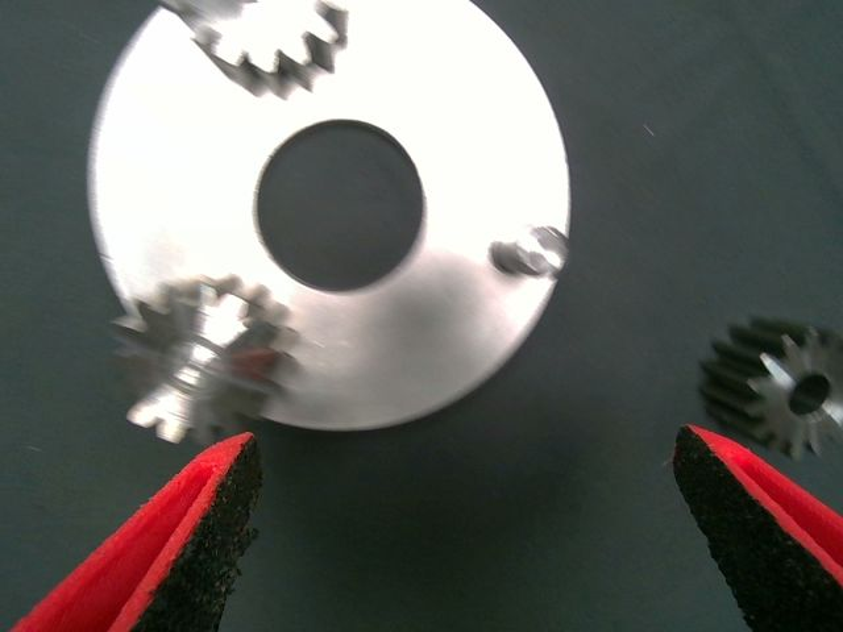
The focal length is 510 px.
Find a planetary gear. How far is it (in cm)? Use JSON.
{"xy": [773, 381], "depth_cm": 16.4}
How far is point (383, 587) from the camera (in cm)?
18.0
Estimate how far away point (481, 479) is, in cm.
17.7
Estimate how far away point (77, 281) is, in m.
0.149
